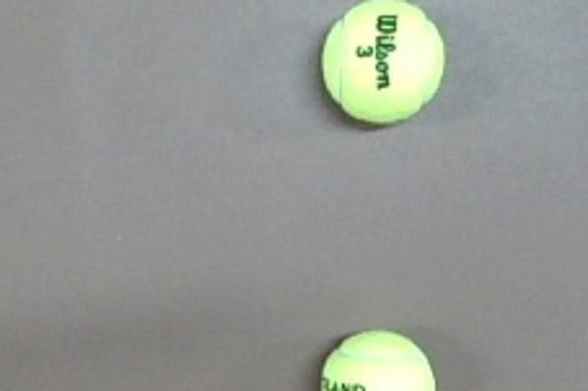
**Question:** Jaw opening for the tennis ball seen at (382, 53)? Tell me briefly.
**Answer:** To grasp the tennis ball seen at (382, 53), the gripper must open about 6.5 centimetres.

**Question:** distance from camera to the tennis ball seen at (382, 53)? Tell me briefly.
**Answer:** Looking through the camera, the tennis ball seen at (382, 53) is about 53.7 centimetres away.

